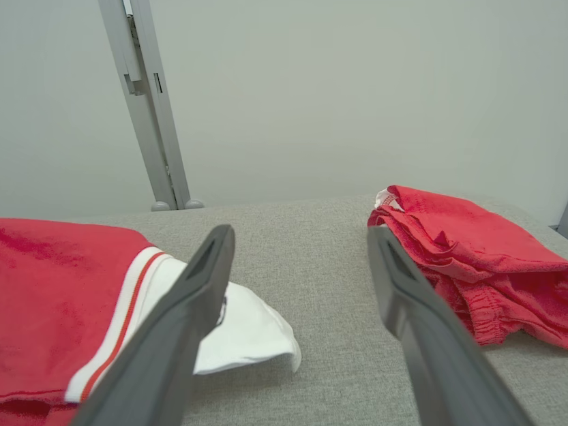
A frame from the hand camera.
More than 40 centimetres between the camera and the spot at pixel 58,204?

Yep.

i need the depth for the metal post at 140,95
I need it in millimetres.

631 millimetres.

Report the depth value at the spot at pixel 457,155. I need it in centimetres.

73.8 centimetres.

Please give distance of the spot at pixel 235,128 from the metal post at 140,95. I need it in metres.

0.186 metres.

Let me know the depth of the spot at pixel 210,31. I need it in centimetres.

58.3 centimetres.

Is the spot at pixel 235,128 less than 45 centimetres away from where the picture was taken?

Nope.

